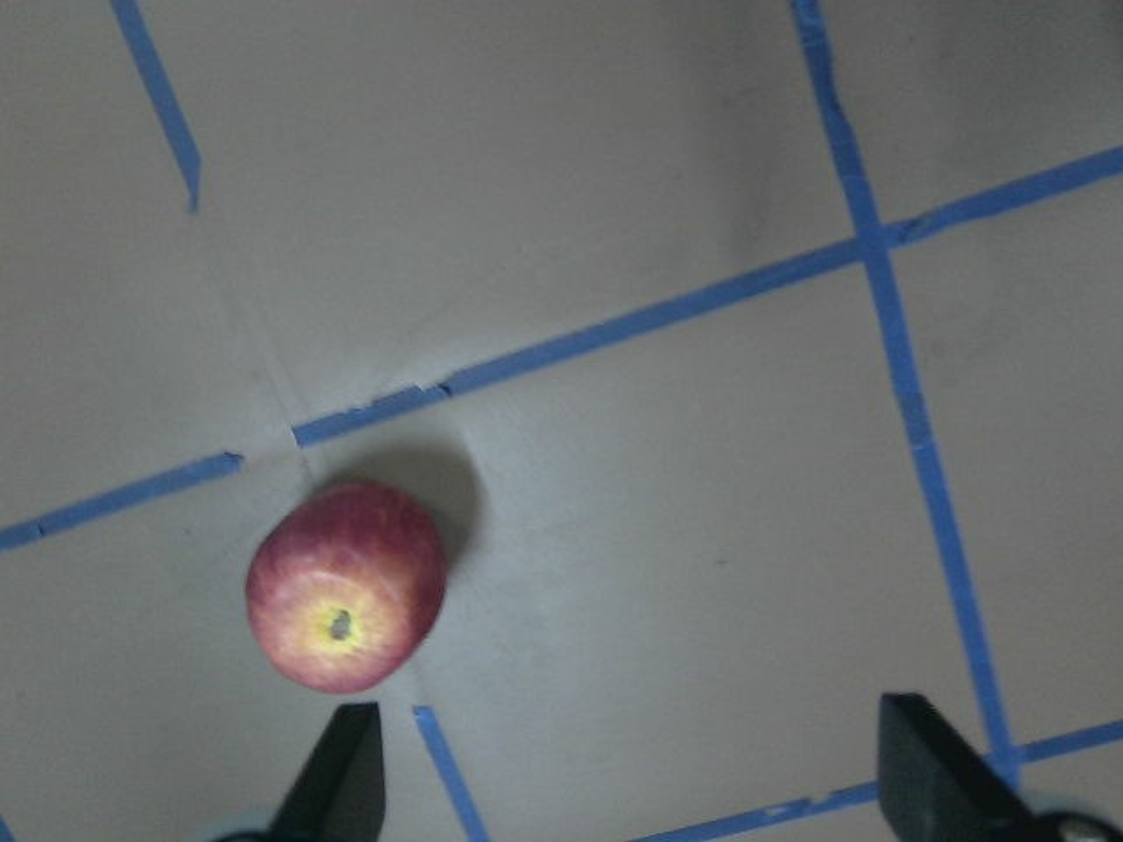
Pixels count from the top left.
object width the red apple: 3.1 inches
